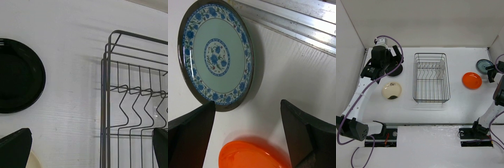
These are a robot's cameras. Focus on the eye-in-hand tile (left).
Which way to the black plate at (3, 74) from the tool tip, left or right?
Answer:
left
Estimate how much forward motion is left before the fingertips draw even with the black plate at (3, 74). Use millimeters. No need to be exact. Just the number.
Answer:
225
